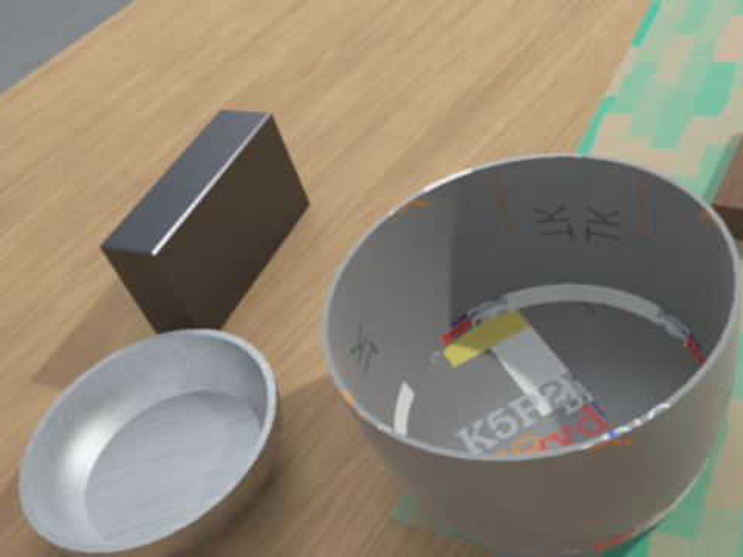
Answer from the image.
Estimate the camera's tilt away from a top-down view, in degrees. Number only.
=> 49
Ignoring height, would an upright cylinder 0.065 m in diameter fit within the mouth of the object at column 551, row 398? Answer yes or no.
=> yes
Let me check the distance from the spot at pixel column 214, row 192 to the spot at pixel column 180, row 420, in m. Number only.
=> 0.093
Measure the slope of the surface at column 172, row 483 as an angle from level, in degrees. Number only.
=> 0
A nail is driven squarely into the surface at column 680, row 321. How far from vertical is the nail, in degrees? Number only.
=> 74
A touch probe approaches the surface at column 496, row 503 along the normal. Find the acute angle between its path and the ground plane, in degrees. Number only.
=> 4
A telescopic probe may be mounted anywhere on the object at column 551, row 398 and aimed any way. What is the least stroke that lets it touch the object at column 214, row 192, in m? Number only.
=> 0.093
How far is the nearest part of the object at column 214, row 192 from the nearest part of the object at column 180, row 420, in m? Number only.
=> 0.016
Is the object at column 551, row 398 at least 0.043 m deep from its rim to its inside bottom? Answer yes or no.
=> yes
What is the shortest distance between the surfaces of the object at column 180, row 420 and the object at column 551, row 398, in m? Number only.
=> 0.034
